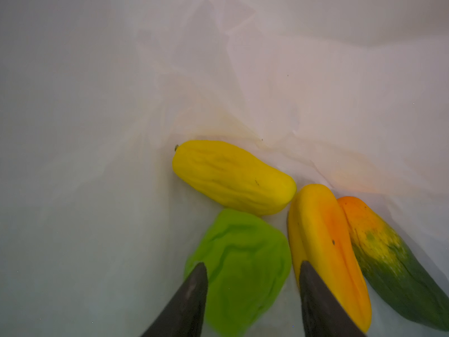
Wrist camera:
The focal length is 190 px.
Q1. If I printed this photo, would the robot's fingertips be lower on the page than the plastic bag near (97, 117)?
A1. Yes.

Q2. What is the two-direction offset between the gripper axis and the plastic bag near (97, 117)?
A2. Jog 17.8 cm to the left and 3.4 cm up.

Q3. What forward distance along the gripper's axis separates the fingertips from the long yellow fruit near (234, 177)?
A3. That'd be 9.4 cm.

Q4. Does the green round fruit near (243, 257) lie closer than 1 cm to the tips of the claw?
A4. No.

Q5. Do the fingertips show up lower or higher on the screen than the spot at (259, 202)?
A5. In the photo, the fingertips appear lower than the spot at (259, 202).

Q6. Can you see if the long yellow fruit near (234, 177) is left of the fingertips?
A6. Yes.

